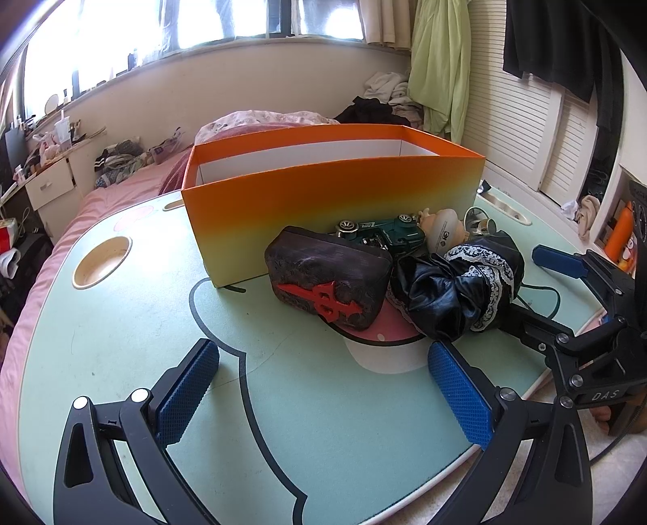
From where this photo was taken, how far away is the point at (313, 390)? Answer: 102 mm
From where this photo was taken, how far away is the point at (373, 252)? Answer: 113 mm
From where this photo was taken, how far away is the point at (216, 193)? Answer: 108 mm
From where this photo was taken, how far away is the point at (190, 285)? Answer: 150 mm
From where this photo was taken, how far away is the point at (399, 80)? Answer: 1025 mm
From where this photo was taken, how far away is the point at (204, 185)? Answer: 103 mm
